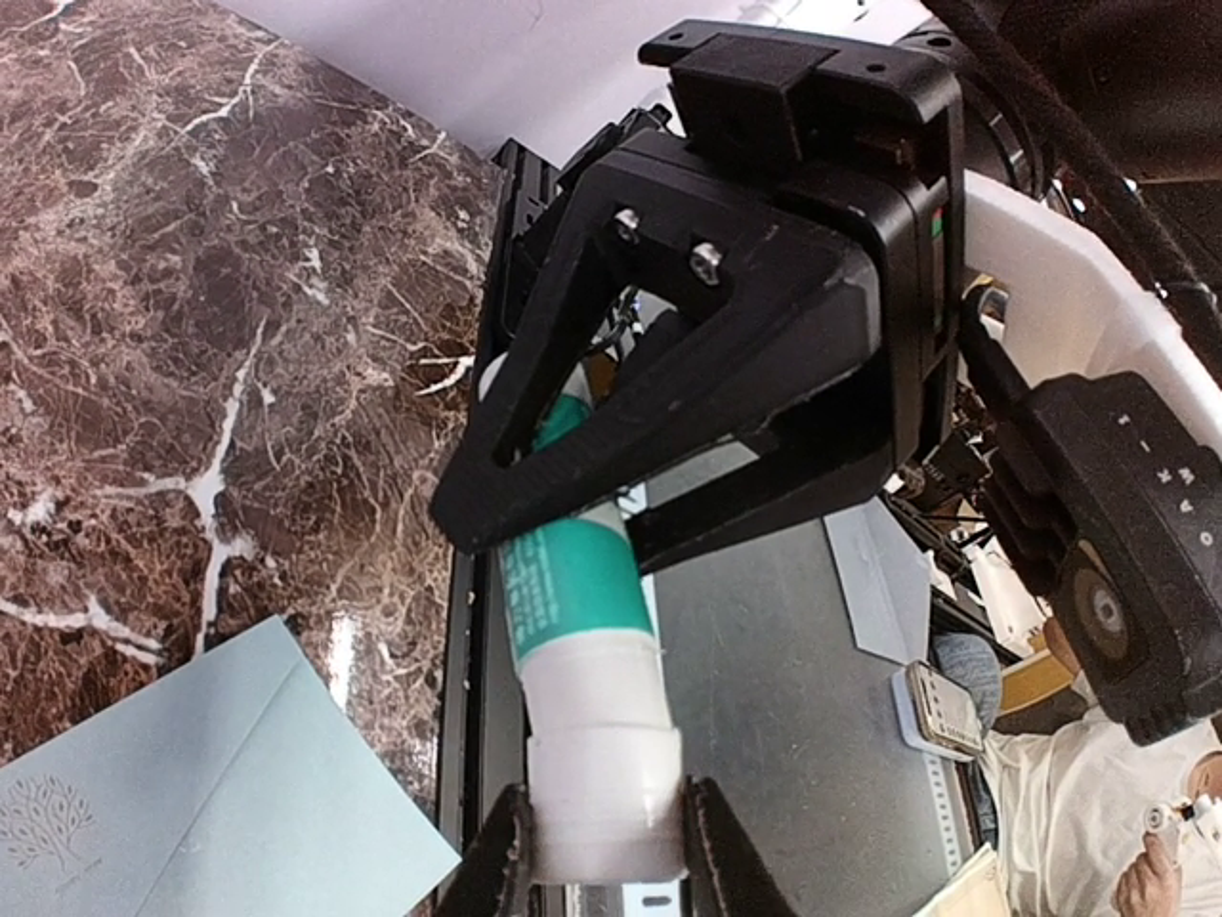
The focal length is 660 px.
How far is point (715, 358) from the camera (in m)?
0.092
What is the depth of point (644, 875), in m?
0.075
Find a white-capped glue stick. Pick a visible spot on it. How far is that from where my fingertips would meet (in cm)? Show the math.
Where the fingertips would meet: at (611, 809), depth ~ 9.2 cm
White-capped glue stick: at (604, 749), depth ~ 8.3 cm
Ahead = object depth - fingertip depth = 8.3 - 9.2 = -0.9 cm
Right of the fingertips ~ -0.1 cm
Down from the fingertips ~ -1.5 cm
Distance = sqrt(ahead**2 + right**2 + down**2) = sqrt((-0.9)**2 + (-0.1)**2 + (-1.5)**2) = 1.8 cm
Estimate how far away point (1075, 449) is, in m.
0.072
